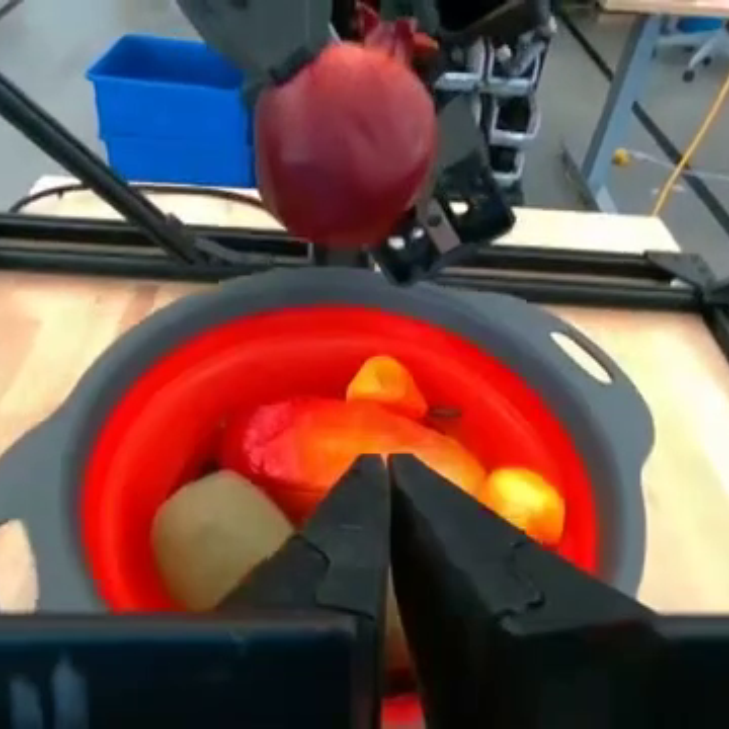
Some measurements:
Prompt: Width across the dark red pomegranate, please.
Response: roughly 4.6 cm

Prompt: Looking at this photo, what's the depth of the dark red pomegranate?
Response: roughly 14.9 cm

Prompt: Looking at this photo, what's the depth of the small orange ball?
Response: roughly 28.5 cm

